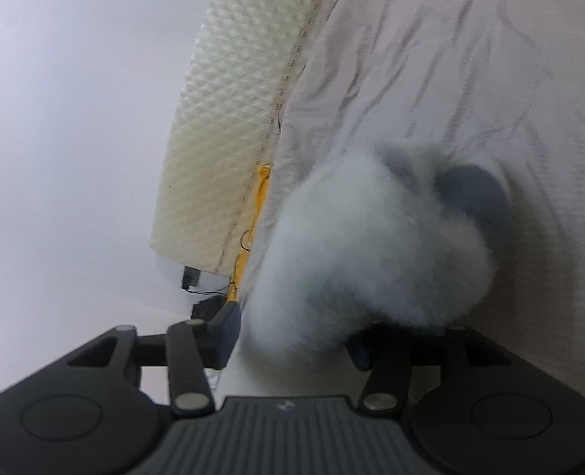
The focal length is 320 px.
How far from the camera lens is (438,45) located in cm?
37.6

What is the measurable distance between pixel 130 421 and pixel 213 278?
159.3 centimetres

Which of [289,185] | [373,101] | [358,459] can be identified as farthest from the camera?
[289,185]

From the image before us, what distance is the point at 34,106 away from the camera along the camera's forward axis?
3.581 feet

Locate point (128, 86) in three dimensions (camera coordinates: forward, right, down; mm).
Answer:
(1129, -699, -646)

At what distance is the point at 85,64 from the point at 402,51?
1325mm

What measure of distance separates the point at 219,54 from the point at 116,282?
1315 mm

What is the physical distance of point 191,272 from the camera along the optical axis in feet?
5.20

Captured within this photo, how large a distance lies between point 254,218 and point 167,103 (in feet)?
2.01

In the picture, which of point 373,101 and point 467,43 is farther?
point 373,101

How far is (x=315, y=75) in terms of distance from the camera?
2.550 ft

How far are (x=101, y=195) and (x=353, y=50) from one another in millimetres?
1300

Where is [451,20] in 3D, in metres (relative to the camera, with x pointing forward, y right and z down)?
(0.347, 0.234, -0.317)

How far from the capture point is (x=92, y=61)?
1.05m

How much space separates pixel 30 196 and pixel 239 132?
1231 millimetres

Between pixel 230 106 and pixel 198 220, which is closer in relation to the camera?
pixel 230 106

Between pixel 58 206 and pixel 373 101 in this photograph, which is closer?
pixel 373 101

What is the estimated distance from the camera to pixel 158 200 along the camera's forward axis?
51.71 inches

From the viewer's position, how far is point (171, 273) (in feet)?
5.25

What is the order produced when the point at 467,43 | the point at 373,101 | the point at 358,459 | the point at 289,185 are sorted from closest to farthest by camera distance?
the point at 358,459 < the point at 467,43 < the point at 373,101 < the point at 289,185

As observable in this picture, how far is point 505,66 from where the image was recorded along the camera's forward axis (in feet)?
0.73

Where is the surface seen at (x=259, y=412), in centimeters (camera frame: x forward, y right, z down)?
(5.6, -0.6, 3.4)

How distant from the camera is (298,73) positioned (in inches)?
41.24
